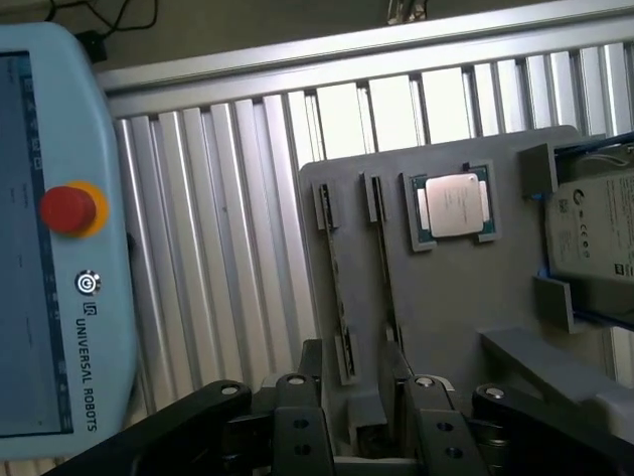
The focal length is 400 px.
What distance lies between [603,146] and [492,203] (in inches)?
2.87

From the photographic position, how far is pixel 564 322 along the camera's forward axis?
0.853 feet

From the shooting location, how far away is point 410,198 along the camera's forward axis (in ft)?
0.921

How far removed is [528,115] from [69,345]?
1.214 ft

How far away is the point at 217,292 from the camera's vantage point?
1.001 ft

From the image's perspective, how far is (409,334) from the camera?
29.5cm

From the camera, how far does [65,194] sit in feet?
0.796

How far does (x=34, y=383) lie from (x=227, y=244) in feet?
0.541

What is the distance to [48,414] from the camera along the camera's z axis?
0.273 meters

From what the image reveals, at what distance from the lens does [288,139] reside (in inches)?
11.86

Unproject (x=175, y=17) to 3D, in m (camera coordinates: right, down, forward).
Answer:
(-0.407, -0.634, 1.135)

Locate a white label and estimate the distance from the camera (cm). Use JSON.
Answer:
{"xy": [600, 221], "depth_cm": 22.9}

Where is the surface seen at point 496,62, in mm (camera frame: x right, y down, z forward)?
(135, -132, 297)

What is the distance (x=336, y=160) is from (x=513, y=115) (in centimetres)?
13.8

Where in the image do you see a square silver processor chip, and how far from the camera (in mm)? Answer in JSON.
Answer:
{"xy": [454, 205], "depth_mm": 277}

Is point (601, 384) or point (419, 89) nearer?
point (601, 384)

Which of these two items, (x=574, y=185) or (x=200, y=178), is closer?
(x=574, y=185)

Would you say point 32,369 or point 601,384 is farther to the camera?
point 32,369

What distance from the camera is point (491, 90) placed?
29.7cm
